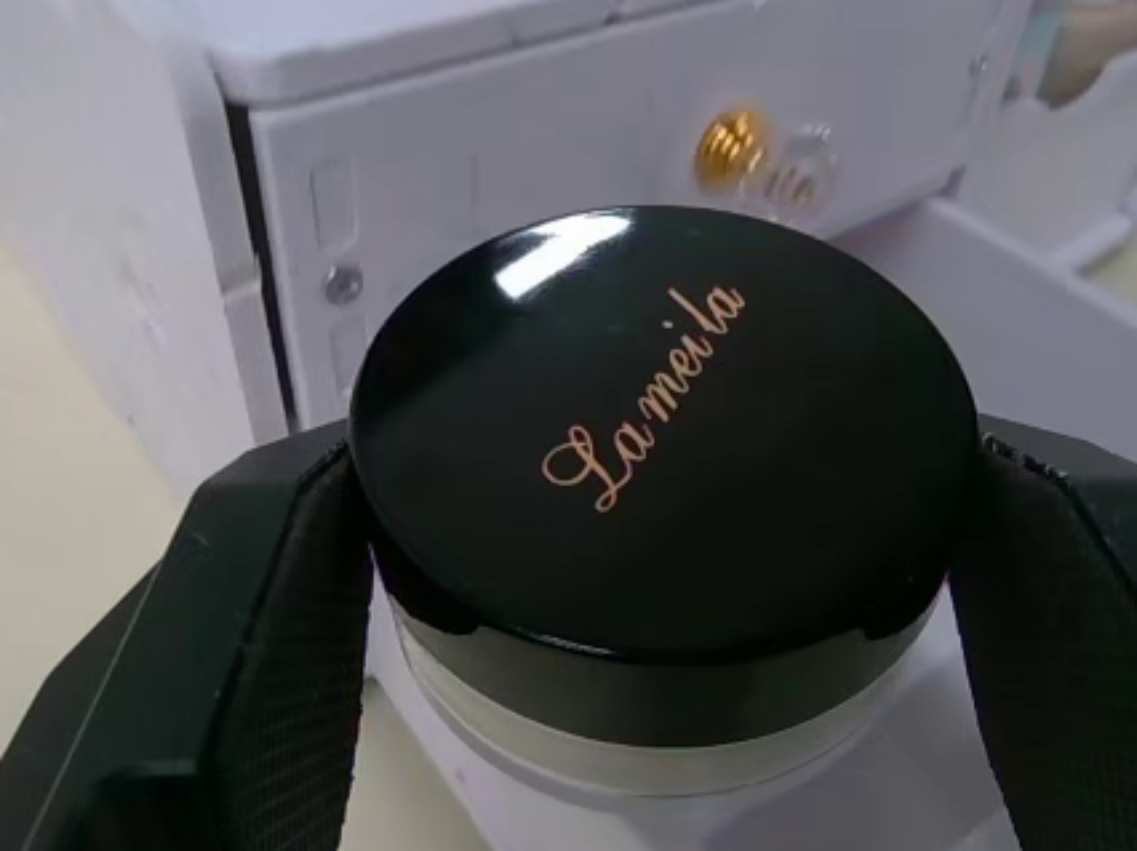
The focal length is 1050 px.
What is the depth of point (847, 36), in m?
0.173
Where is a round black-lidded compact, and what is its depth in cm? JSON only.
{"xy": [665, 441], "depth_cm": 8.1}
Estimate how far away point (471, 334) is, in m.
0.090
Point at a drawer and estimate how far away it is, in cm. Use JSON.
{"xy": [385, 180], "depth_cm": 13.2}
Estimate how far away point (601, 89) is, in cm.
14.7
